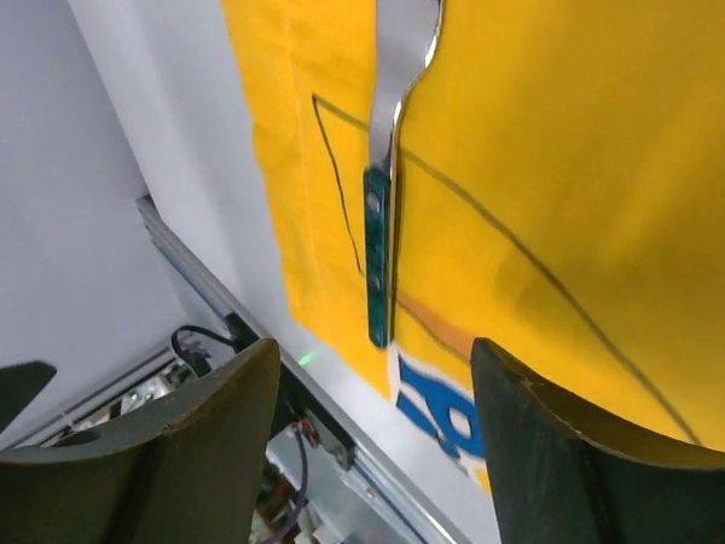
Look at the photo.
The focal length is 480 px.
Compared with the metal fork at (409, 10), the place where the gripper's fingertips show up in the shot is lower.
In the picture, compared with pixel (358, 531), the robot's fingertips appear higher.
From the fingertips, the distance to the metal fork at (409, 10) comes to 9.5 cm.
